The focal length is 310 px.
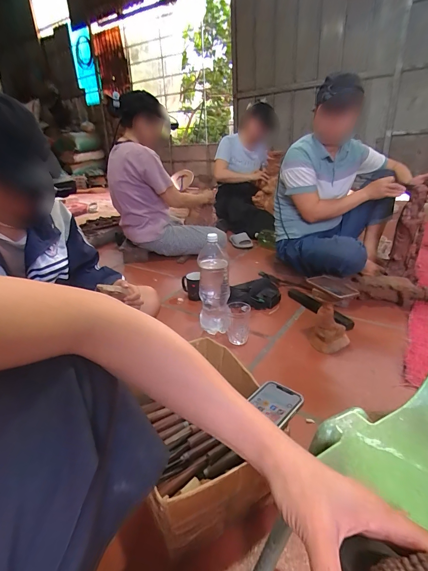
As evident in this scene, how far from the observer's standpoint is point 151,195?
1610 millimetres

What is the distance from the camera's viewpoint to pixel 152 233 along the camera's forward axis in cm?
169.0

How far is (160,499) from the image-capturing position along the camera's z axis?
1.329ft

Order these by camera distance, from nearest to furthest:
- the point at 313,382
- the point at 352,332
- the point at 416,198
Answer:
the point at 313,382 → the point at 352,332 → the point at 416,198

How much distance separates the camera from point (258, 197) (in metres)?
2.216

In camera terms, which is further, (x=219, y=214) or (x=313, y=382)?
(x=219, y=214)

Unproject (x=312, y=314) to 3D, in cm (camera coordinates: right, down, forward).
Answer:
(35.7, 10.6, 112.2)

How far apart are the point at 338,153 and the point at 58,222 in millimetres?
1118

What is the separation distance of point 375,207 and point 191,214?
107.4 cm

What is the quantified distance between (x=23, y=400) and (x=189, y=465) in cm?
40.0

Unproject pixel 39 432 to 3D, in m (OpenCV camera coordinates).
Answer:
(-0.137, 0.115, 0.243)

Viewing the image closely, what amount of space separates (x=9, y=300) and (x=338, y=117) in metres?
1.498

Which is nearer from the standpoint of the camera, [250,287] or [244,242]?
[250,287]

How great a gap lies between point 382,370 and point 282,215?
80.3cm

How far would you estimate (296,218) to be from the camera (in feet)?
4.502

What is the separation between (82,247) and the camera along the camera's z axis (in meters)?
0.978

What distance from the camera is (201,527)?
453 millimetres

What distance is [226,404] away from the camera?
0.883 feet

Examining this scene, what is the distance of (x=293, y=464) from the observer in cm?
24.8

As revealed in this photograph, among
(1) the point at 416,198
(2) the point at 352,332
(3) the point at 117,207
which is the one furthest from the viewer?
(3) the point at 117,207

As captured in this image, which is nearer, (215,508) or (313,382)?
(215,508)

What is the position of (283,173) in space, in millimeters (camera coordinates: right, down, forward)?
(300, -486, 1346)

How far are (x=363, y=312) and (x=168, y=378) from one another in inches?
40.78
